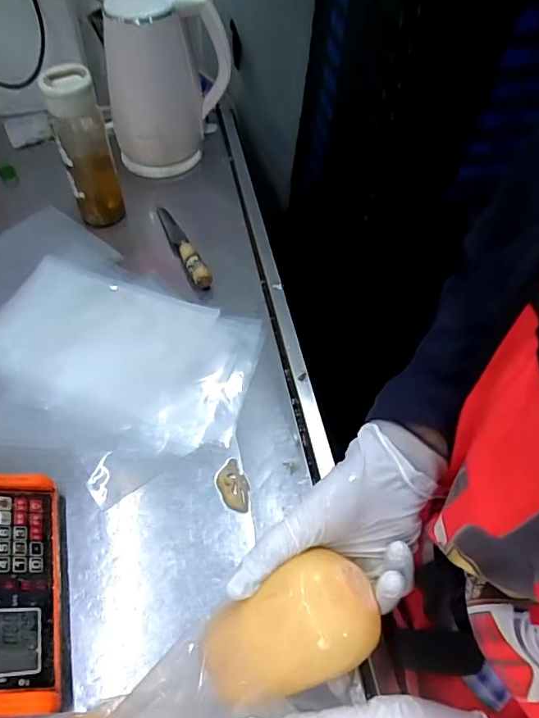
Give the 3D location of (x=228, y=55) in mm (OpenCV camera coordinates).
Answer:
(-69, -450, 843)

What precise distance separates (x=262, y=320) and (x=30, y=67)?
0.612 meters

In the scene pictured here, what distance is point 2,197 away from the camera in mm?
900

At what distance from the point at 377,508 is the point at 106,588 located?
0.322 meters

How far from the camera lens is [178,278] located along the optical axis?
30.29 inches

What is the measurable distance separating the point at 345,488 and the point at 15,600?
0.337 m

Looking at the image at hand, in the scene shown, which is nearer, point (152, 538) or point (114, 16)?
point (152, 538)

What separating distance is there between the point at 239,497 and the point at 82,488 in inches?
7.21

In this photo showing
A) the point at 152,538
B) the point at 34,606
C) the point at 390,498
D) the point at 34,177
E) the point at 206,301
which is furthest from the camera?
the point at 34,177

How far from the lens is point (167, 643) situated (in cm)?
43.2

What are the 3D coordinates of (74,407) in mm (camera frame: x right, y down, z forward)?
(-248, 64, 599)

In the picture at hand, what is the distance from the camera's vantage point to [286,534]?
0.980ft

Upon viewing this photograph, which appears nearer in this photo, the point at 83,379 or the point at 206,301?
the point at 83,379

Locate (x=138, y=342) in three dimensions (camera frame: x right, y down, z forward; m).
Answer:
(-0.180, -0.019, 0.666)

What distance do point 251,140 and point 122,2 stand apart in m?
0.410

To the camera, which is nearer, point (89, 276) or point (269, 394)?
point (269, 394)

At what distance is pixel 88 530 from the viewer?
1.665 feet

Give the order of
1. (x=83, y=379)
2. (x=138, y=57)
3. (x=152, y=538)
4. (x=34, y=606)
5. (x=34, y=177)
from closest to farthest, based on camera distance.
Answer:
1. (x=34, y=606)
2. (x=152, y=538)
3. (x=83, y=379)
4. (x=138, y=57)
5. (x=34, y=177)

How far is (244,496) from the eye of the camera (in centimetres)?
53.9

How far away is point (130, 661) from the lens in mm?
420

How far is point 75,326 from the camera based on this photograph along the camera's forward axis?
663 mm

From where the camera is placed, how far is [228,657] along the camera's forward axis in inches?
11.07

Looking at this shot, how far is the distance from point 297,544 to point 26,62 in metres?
0.936
